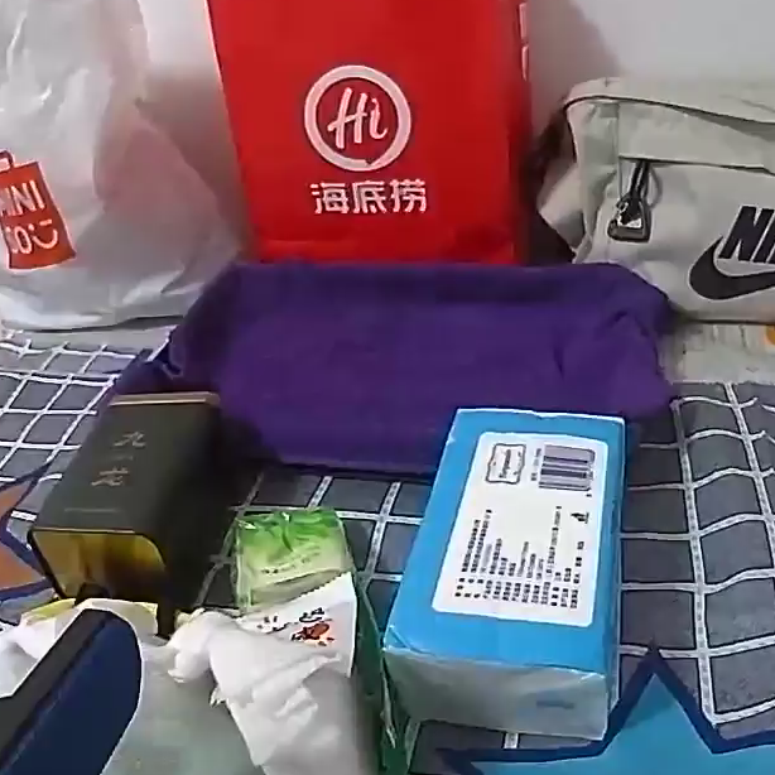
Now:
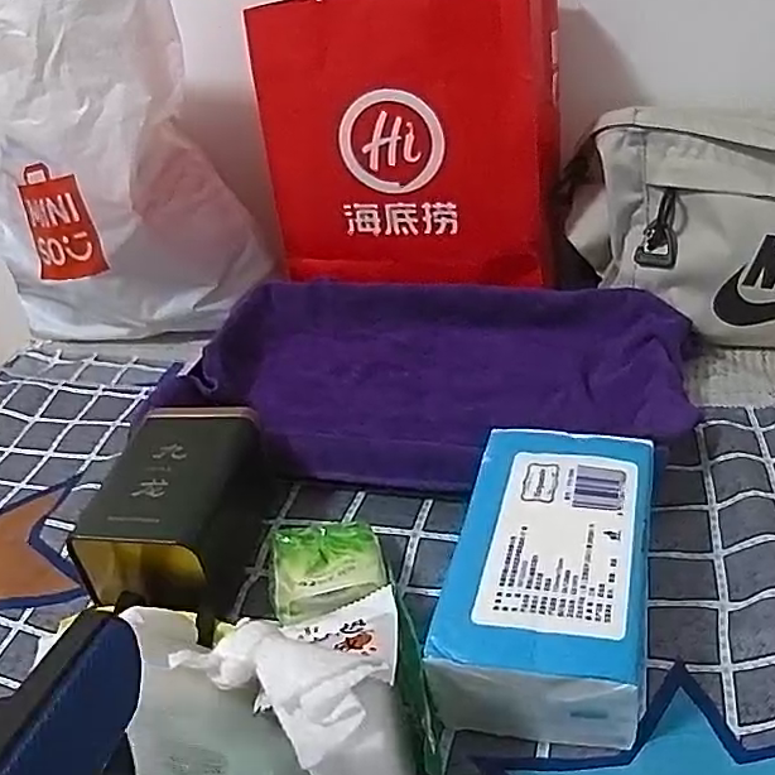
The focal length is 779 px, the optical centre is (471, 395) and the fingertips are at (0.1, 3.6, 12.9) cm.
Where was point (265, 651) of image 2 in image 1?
[218, 643]
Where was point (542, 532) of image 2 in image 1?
[507, 514]
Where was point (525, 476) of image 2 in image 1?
[490, 457]
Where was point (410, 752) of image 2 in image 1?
[371, 745]
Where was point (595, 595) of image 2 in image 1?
[561, 579]
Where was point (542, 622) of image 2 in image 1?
[505, 609]
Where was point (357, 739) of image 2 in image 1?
[311, 732]
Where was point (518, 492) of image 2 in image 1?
[482, 474]
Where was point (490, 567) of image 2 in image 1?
[452, 552]
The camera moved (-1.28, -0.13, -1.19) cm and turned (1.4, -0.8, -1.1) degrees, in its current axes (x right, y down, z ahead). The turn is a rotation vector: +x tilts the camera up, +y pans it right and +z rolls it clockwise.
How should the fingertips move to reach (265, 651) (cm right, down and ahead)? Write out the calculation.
Same point in image 1: (218, 643)
Lens distortion: too large to triangulate
Estimated depth ~ 28.1 cm
Right of the camera ~ -7.9 cm
Down from the camera ~ 9.8 cm
Offset = (right, down, depth) - fingertips = (-7.9, 9.8, 28.1) - (0.1, 3.6, 12.9) = (-8.0, 6.2, 15.2) cm
If I closed now, would that point be between the fingertips? no
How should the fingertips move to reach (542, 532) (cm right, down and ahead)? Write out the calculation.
Same point in image 1: (507, 514)
Lens distortion: small
With the camera's turn undone = (507, 514) rotated by (-1.4, 0.8, 1.1) degrees = (516, 534)
Disparity in x = 516 - 542 = -26 px
Pixels from centre = 516 - 471 = 45 px
Depth = (focal length * move right - pixels from centre * move ahead) / disparity = (779 * (-1.28) - 45 * (-1.19)) / (-26) = (-997.12 - (-53.55)) / (-26) = -943.57 / (-26) = 36.3 cm
Right of the camera = (x - centre x) * depth / focal length = (542 - 471) * 36.3 / 779 = 3.3 cm
Down from the camera = (y - centre y) * depth / focal length = (532 - 395) * 36.3 / 779 = 6.4 cm
Offset = (right, down, depth) - fingertips = (3.3, 6.4, 36.3) - (0.1, 3.6, 12.9) = (3.2, 2.8, 23.4) cm
If I closed now, would that point be between the fingertips? no
